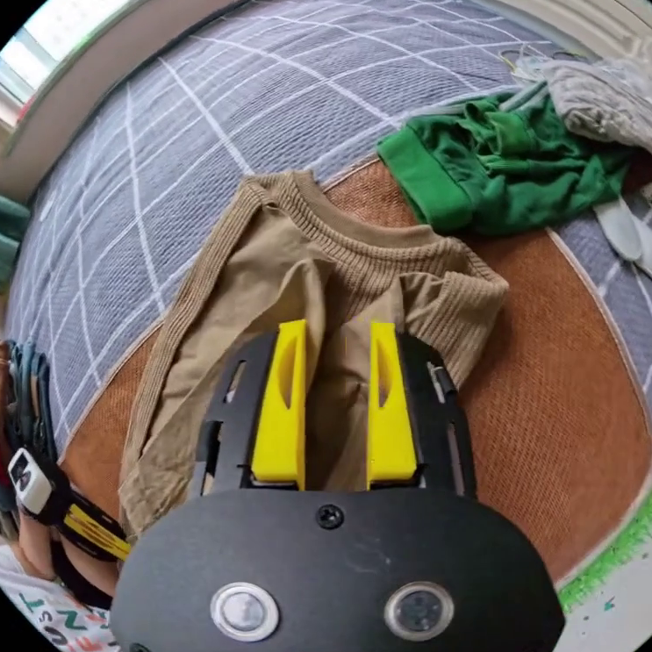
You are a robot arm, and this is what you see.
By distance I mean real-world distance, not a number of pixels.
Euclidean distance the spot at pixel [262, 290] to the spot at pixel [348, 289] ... 0.115 meters
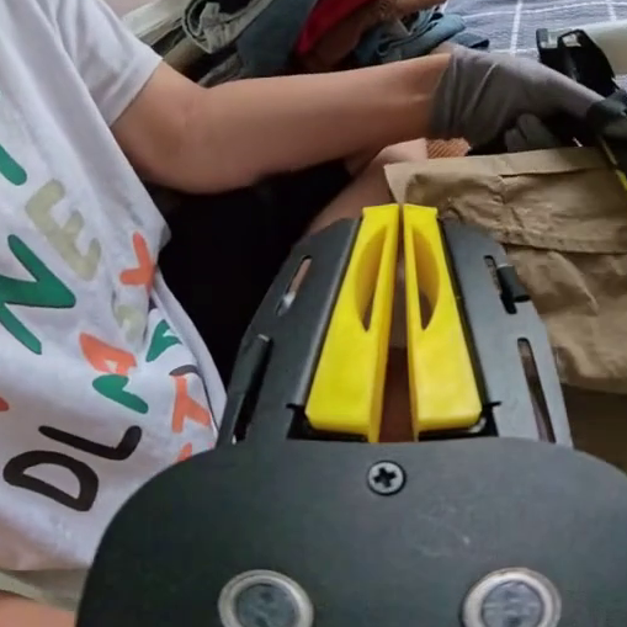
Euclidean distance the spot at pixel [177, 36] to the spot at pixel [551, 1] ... 1.013 meters
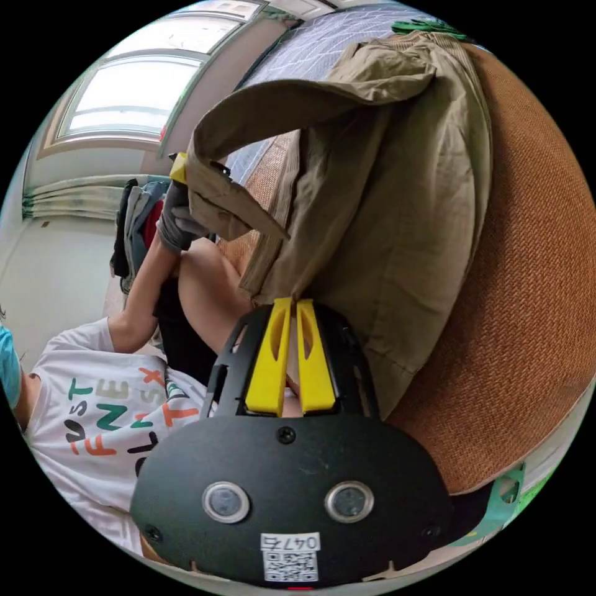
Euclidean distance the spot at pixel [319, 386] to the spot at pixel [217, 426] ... 0.042 meters
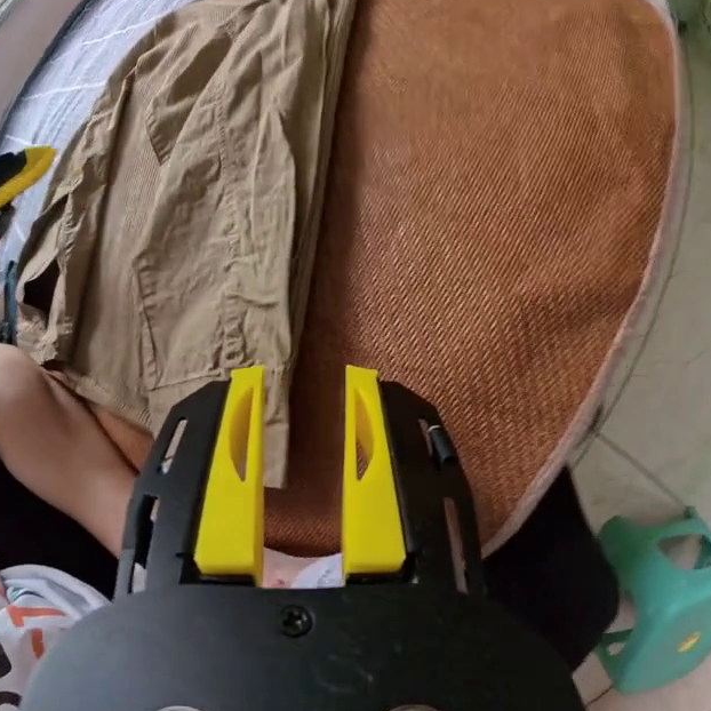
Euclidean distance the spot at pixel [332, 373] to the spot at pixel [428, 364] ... 0.096 meters
